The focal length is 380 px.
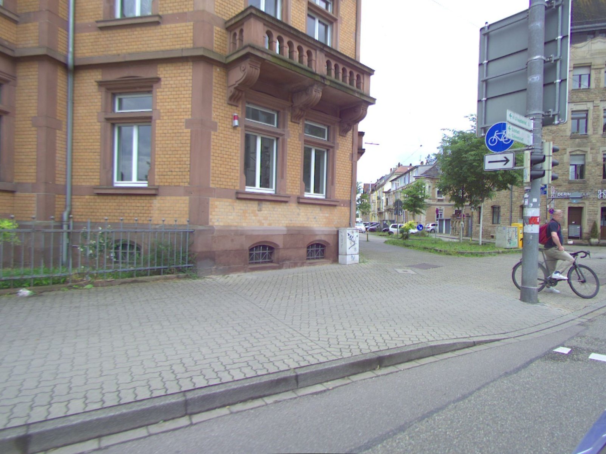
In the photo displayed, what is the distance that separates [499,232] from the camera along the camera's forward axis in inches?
687

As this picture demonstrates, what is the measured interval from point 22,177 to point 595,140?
3631 centimetres

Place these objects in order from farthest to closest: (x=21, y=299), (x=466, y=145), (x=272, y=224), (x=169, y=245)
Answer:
(x=466, y=145), (x=272, y=224), (x=169, y=245), (x=21, y=299)

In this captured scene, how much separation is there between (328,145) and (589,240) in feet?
94.3

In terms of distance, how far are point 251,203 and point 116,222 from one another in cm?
309

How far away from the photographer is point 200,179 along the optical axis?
27.2 feet

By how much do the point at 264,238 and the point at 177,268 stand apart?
2.20 meters

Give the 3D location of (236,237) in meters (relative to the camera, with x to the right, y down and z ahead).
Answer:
(-1.56, 0.23, 8.87)

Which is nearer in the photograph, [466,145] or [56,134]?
[56,134]

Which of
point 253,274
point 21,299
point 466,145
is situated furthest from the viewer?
point 466,145

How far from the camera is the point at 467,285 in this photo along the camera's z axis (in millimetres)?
8287

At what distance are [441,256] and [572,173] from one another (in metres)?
23.8

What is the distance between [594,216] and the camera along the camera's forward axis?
29104mm

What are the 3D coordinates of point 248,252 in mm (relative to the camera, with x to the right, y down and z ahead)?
(-1314, 599, 9196)

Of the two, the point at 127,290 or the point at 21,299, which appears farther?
the point at 127,290

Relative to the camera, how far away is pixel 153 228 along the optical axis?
8491 millimetres

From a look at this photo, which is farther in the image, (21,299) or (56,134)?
(56,134)

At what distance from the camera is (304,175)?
12603 mm

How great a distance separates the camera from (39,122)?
8.58m

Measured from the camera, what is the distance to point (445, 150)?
67.7 ft

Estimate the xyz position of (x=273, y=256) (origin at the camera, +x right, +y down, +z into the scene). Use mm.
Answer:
(-765, 742, 9844)

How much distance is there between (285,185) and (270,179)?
525 millimetres

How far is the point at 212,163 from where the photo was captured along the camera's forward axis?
8.48 meters
